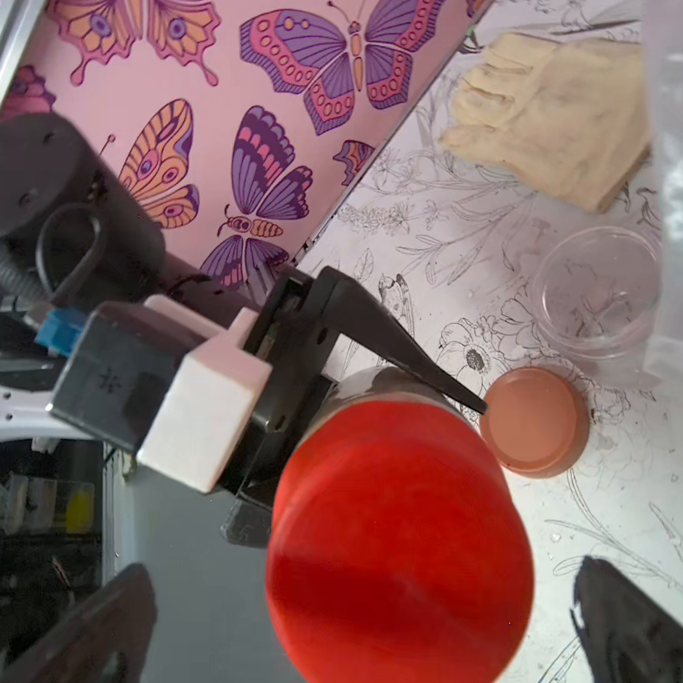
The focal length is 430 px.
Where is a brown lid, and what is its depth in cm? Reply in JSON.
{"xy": [534, 423], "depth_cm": 34.5}
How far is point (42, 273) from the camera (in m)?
0.149
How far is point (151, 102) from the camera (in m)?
0.532
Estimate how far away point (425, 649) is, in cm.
9.5
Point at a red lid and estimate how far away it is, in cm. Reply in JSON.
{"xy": [398, 563], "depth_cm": 9.3}
